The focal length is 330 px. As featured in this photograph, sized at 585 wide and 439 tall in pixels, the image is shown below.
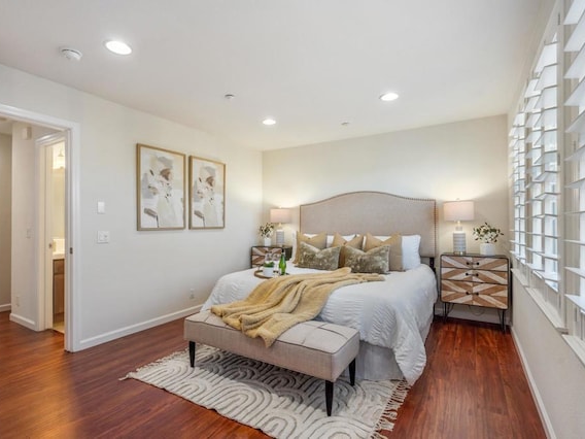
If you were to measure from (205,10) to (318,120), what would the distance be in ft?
7.31

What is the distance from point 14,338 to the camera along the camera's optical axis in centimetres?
335

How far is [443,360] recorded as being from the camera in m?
2.92

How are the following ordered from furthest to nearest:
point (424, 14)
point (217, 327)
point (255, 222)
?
point (255, 222) → point (217, 327) → point (424, 14)

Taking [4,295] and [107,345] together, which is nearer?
[107,345]

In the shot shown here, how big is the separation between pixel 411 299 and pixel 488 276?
1.46 m

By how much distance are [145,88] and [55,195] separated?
272cm

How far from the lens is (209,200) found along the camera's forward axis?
453 cm

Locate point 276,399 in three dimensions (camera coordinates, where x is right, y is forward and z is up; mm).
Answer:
(-108, 2224, -1200)

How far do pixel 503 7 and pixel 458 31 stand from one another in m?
0.27

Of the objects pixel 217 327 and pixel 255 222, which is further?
pixel 255 222

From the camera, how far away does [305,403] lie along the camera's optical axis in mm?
2174

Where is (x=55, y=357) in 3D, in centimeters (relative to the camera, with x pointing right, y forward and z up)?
(-212, 290, -123)

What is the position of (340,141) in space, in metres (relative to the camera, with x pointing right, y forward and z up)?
(0.70, 4.95, 1.15)

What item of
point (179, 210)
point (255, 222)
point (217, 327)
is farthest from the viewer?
point (255, 222)

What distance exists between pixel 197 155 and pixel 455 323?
382 cm

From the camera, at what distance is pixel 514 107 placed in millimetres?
3279

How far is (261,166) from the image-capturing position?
222 inches

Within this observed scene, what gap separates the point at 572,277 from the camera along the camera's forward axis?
150 centimetres

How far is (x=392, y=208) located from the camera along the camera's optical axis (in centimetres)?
449

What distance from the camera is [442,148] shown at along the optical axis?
4287mm

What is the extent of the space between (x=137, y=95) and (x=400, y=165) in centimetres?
327

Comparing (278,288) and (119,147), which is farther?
(119,147)
